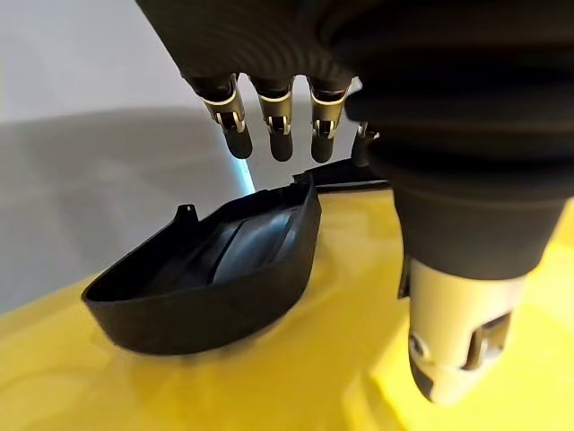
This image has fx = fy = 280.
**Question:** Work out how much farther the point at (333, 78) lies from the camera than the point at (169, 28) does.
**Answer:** 2.7 cm behind.

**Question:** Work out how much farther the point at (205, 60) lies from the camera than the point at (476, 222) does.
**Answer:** 2.9 cm behind.

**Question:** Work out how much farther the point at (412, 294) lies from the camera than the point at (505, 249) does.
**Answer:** 2.3 cm behind.

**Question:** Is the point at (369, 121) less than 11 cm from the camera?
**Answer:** yes

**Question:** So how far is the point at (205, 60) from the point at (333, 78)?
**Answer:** Straight line: 4.6 cm.

